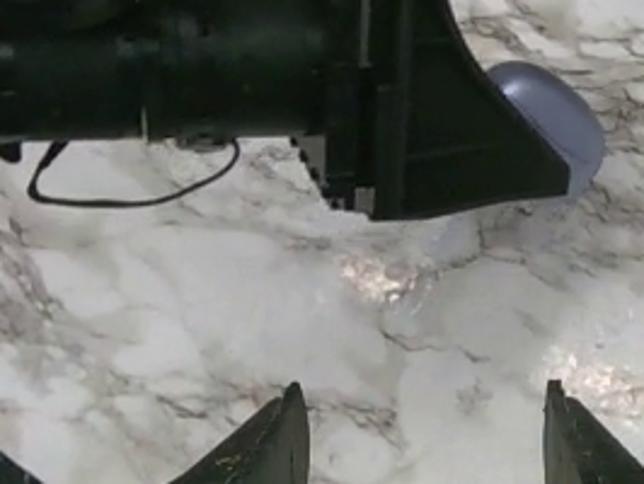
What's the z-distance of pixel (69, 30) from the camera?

Maybe 28.7 centimeters.

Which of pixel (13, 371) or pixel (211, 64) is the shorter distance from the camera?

Should be pixel (211, 64).

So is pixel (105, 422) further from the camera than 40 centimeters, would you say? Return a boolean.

True

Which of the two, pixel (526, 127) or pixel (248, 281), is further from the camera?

I think pixel (248, 281).

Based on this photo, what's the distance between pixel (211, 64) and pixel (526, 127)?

Around 11.5 centimeters, point to point.

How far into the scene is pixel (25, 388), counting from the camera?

I'd say 51.7 centimeters.

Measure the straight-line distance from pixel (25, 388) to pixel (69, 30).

The distance is about 28.0 centimeters.

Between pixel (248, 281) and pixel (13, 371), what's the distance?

Looks like 14.0 centimeters.

